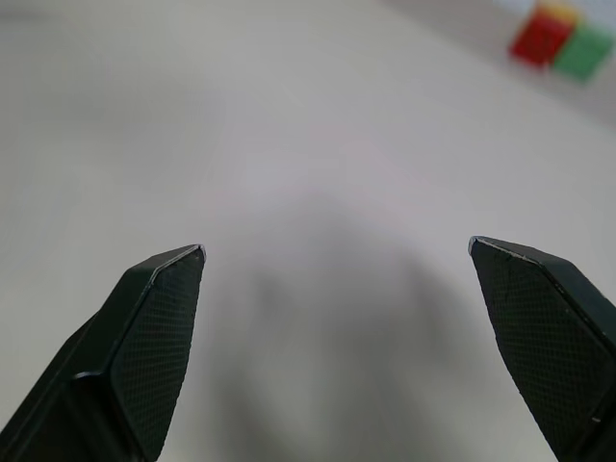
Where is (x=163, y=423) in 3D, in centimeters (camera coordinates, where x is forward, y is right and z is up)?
(7.2, -2.7, -3.7)

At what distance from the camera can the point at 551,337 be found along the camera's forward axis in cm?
6.8

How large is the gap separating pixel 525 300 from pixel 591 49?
1.272 feet

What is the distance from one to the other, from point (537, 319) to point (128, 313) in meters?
0.075

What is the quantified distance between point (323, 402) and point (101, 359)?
0.269 ft

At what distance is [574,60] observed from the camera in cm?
35.1

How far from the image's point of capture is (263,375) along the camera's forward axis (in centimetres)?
12.2

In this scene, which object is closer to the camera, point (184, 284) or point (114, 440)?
point (114, 440)

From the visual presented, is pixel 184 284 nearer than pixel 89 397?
No

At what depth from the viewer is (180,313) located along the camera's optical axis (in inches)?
3.29

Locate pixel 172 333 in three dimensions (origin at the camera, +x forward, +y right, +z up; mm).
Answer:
(78, -27, -21)

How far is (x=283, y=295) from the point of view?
140 millimetres

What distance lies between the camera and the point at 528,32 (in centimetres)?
34.7

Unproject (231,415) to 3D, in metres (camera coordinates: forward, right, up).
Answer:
(0.111, -0.021, -0.054)

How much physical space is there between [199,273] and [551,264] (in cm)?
7.9

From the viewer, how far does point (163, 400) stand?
7.2 cm

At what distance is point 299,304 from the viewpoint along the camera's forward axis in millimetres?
140

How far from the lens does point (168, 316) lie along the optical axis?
7.7 centimetres

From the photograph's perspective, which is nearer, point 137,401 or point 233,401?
point 137,401
